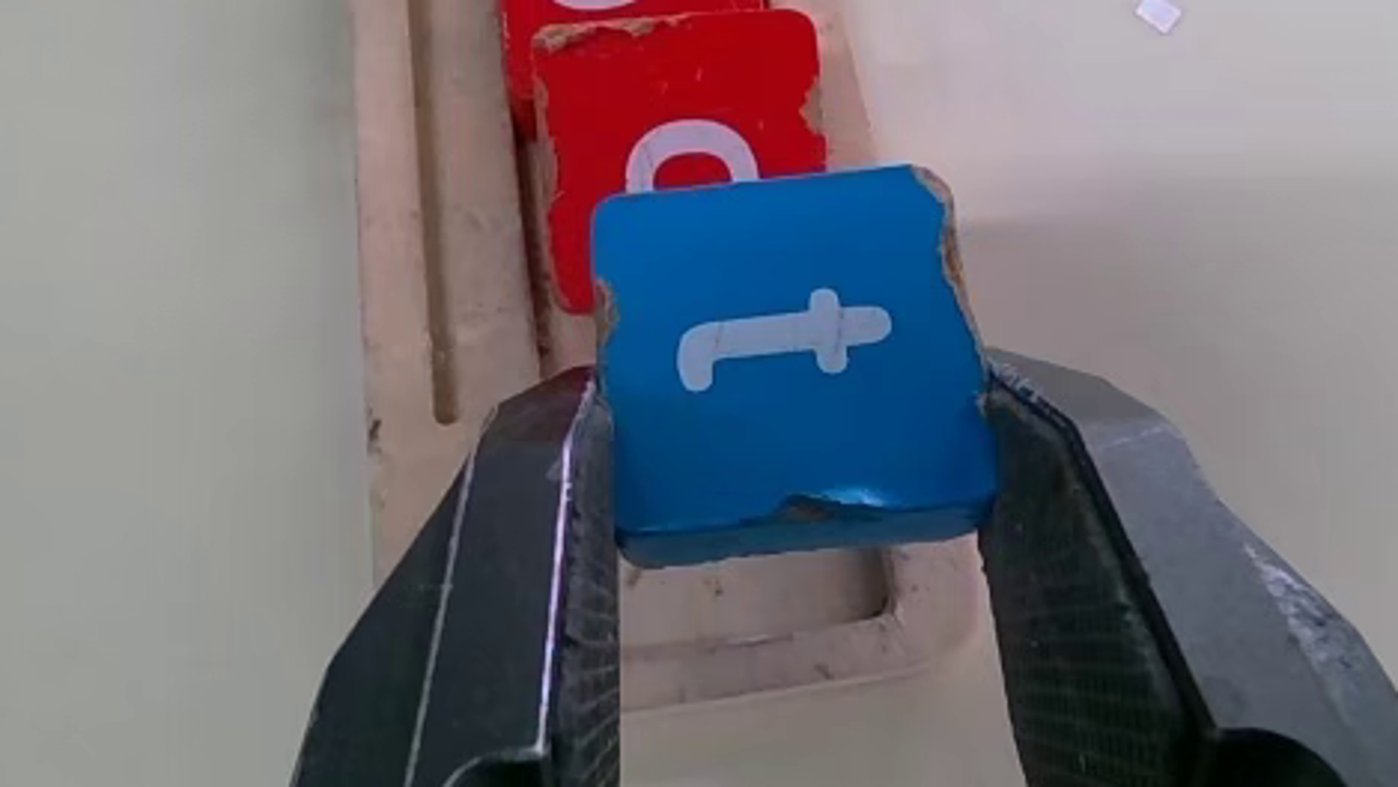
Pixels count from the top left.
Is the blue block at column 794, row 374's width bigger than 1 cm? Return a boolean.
True
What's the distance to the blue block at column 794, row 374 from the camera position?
~9.4 cm.
